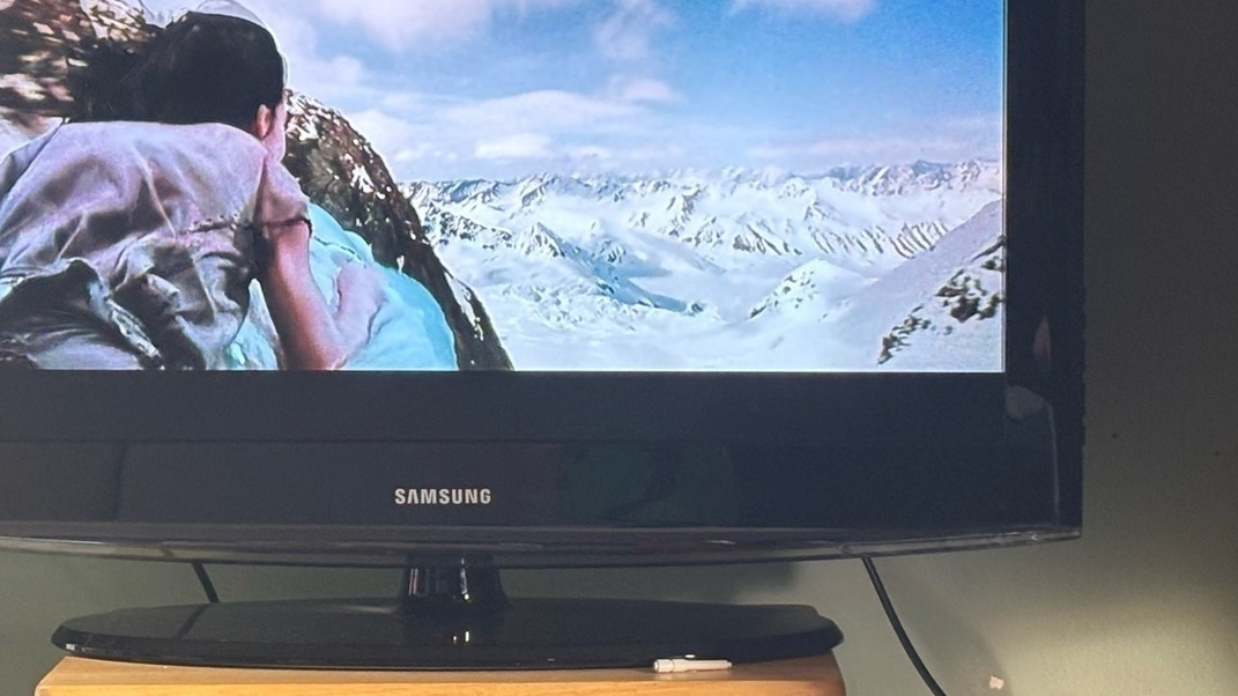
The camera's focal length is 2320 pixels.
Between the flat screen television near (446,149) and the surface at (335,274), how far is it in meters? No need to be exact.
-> 0.1 metres
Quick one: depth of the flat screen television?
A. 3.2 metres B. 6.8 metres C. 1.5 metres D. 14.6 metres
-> C.
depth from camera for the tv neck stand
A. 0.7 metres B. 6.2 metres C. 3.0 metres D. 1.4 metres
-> D.
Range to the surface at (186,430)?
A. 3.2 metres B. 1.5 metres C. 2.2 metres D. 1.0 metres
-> B.
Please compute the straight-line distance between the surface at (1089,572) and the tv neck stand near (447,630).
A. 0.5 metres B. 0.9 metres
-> A.
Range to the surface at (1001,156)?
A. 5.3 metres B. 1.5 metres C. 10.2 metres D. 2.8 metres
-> B.
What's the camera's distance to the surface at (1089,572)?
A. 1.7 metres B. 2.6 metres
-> A.
